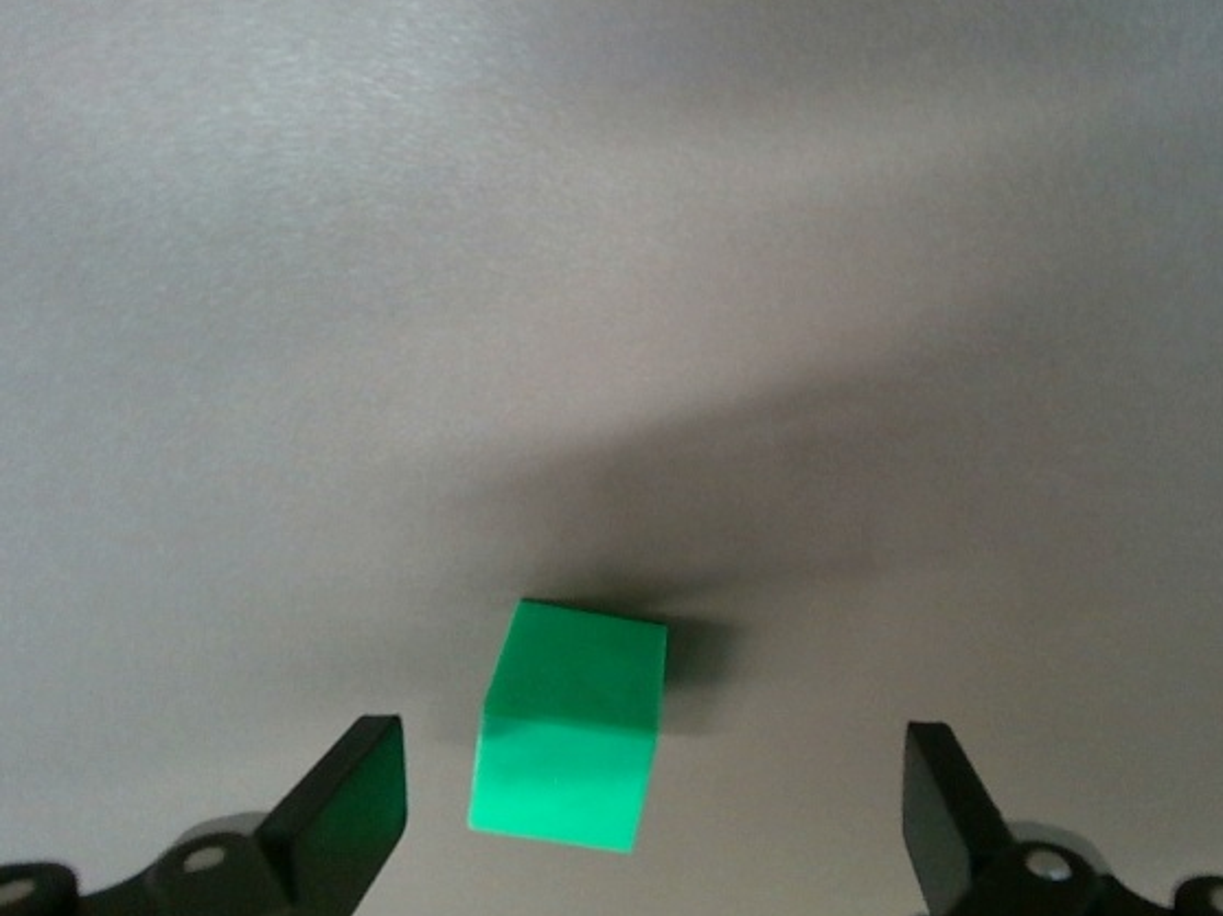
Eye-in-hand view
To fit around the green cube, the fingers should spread 0.034 meters.
